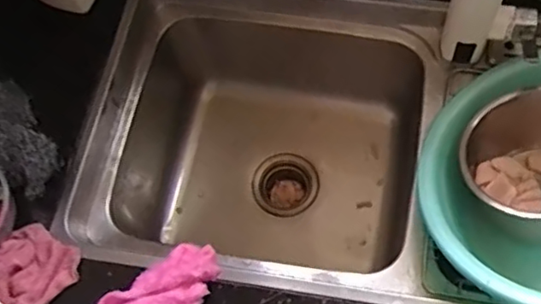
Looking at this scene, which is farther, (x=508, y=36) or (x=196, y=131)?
(x=196, y=131)

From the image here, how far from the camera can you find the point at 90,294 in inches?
29.07

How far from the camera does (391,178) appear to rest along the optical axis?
3.247 feet

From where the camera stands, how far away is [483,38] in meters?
0.78

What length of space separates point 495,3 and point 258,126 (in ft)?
1.56

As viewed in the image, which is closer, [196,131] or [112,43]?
[112,43]

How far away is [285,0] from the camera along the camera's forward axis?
929mm

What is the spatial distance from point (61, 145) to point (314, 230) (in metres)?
0.41

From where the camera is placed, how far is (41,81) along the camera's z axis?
852mm

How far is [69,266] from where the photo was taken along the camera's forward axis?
0.75 metres

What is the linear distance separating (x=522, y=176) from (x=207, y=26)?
0.61m

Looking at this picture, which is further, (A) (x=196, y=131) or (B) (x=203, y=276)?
(A) (x=196, y=131)

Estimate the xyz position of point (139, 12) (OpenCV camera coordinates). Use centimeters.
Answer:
(-18.5, -20.0, 91.2)

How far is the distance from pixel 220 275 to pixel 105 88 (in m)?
0.32

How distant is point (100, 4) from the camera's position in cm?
90.4

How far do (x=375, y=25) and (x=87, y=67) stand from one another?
41.1cm

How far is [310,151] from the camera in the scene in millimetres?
1077

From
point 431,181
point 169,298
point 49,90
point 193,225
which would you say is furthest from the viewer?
point 193,225

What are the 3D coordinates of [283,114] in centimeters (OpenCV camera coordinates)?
(2.4, -6.5, 109.1)

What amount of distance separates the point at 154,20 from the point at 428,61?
403mm

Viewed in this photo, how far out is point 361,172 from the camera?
102.1 centimetres

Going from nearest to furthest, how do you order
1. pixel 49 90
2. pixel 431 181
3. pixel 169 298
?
pixel 169 298
pixel 431 181
pixel 49 90

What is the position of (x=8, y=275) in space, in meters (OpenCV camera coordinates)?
(-0.295, 0.141, 0.725)
